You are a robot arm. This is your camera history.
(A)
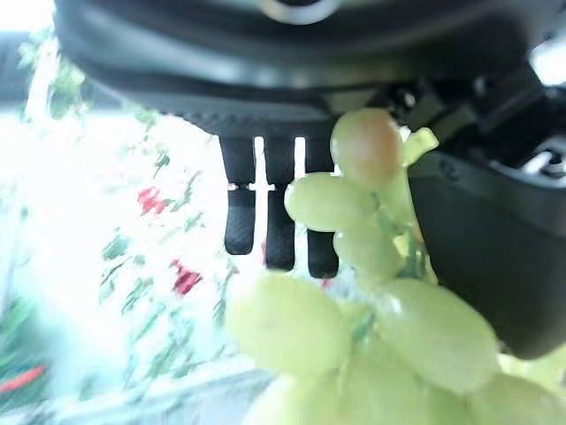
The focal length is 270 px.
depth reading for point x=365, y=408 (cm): 6.4
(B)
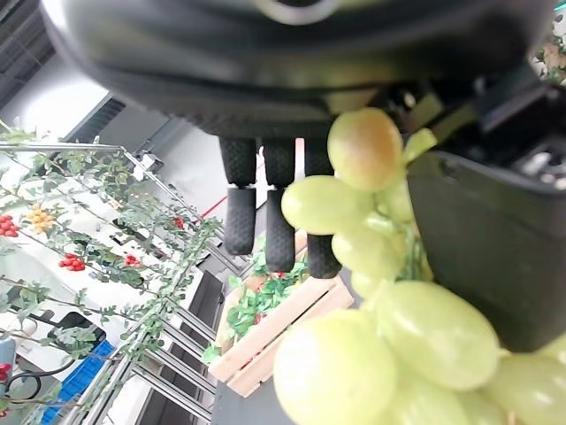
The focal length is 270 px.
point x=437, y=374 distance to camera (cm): 6.4
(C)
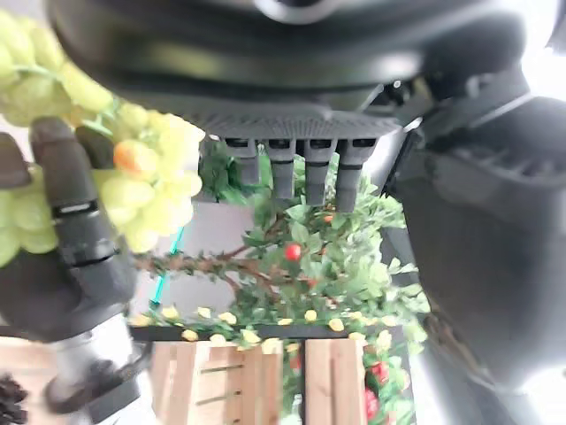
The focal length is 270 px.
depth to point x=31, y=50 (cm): 12.9
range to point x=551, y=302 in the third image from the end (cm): 6.1
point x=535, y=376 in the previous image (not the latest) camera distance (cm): 6.7
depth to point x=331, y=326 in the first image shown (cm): 6.9
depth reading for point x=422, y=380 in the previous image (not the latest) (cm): 6.5
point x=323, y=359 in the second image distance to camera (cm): 6.4
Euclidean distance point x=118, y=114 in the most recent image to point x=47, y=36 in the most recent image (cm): 4.7
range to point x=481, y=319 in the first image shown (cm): 6.6
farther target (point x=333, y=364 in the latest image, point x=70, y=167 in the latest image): point x=333, y=364 in the latest image
